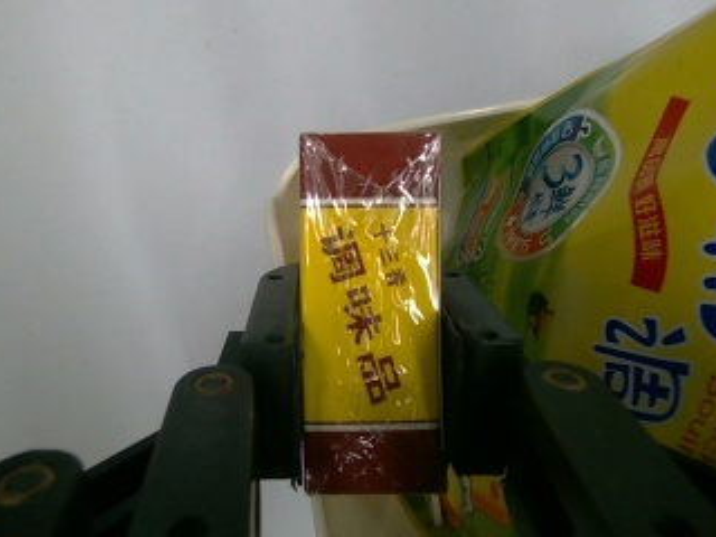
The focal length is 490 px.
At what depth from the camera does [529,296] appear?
12.6cm

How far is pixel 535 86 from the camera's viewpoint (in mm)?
221

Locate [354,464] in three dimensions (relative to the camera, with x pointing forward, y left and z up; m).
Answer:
(0.083, 0.001, -0.033)

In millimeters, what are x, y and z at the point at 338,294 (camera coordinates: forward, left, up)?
(85, 3, -4)

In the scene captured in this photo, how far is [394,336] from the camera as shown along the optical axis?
0.085 meters

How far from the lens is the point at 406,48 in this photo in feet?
0.691

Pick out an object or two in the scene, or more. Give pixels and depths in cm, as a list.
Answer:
- cellophane-wrapped yellow-and-maroon seasoning box [372,312]: 8.5 cm
- yellow bouillon bag [649,258]: 9.7 cm

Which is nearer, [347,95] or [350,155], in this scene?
[350,155]

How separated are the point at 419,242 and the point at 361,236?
10 millimetres

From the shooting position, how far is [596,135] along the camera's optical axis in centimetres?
12.1

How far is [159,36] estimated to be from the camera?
0.195 m

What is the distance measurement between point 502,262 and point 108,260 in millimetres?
158

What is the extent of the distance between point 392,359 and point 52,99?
190 mm

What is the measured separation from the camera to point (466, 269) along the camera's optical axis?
6.50 inches

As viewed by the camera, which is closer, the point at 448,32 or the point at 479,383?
the point at 479,383

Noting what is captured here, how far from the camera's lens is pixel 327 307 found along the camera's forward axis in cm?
8.5

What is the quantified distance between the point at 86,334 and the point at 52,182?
66 mm

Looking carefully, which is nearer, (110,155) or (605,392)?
(605,392)
